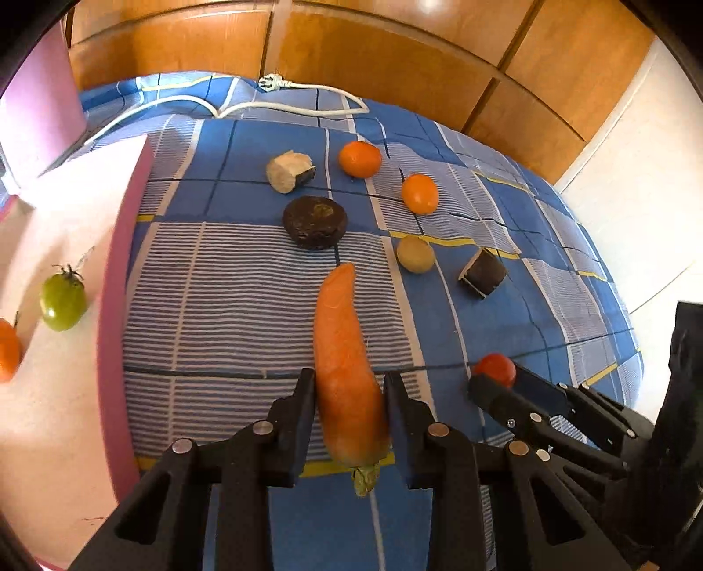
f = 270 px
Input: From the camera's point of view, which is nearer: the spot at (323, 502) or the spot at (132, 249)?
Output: Pretty sure it's the spot at (323, 502).
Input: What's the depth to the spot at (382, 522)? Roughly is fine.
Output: About 10 cm.
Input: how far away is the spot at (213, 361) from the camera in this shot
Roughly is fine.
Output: About 12 cm.
